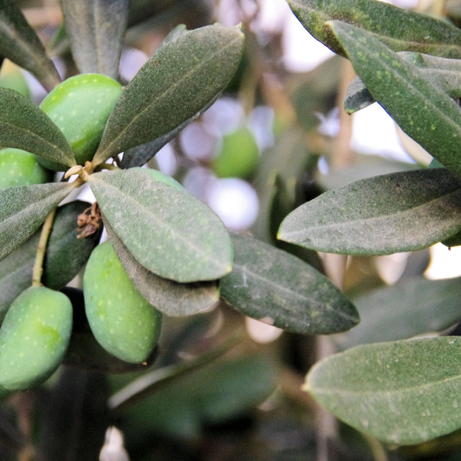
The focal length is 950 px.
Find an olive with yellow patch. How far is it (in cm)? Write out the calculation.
Location: (118, 308)
Opposite edges: (93, 251), (142, 361)
Apparent span = √((142 - 93)² + (361 - 251)²) = 120 px
Real span ≈ 2.1 cm
Distance = focal length × real span / apparent span = 950 × 2.1 / 120 = 16.6 cm
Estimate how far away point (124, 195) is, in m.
0.164
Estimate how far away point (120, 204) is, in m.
0.163
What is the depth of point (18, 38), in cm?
19.9
